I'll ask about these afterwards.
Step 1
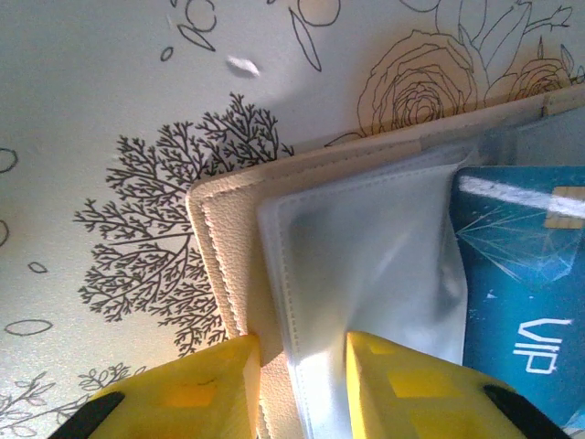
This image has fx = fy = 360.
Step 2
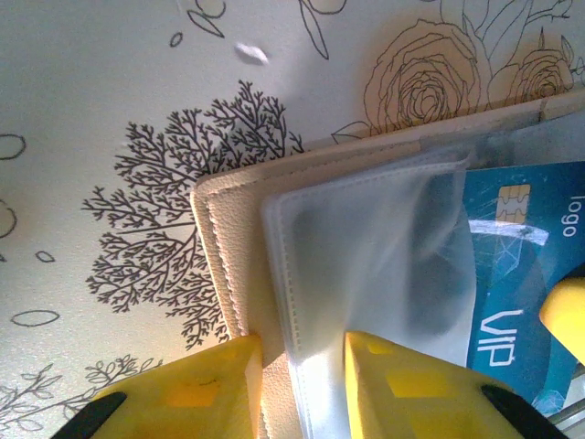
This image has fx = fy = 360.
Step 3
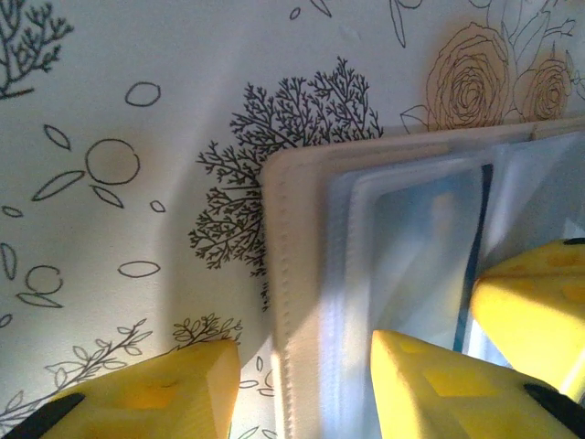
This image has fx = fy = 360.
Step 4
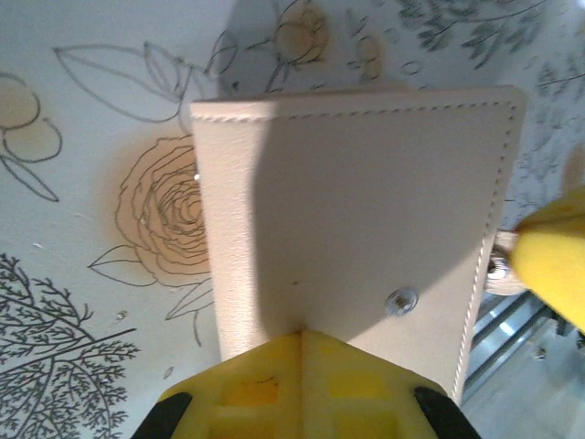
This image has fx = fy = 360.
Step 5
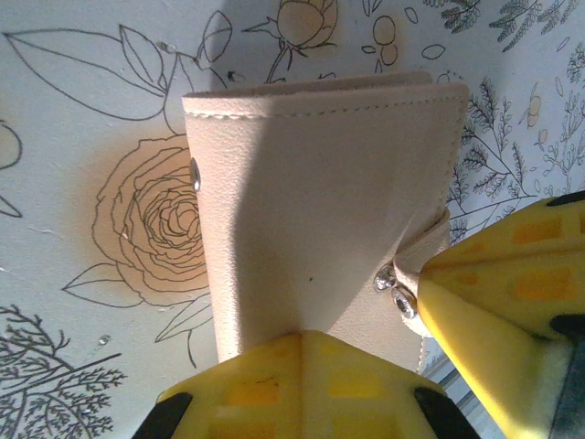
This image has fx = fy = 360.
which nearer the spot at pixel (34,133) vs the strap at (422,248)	The spot at pixel (34,133).
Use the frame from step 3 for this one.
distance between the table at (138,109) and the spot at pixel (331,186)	4.5 centimetres.
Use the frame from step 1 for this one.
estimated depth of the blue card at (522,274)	9.3 centimetres.
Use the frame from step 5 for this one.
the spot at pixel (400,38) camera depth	10.4 centimetres.
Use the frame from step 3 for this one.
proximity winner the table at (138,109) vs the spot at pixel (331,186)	The table at (138,109).
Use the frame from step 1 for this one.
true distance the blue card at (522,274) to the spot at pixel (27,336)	11.9 centimetres.
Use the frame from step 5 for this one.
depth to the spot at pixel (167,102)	7.3 centimetres.
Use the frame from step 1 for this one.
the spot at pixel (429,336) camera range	10.4 centimetres.
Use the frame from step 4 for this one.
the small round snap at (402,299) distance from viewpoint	9.6 centimetres.
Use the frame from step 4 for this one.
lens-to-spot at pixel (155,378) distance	9.9 centimetres.
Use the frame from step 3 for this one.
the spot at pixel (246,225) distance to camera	8.4 centimetres.
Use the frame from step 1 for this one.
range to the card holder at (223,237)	8.0 centimetres.
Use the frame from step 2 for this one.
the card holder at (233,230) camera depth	8.0 centimetres.
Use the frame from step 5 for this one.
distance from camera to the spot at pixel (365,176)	8.2 centimetres.
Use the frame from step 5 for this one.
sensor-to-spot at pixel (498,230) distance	9.0 centimetres.
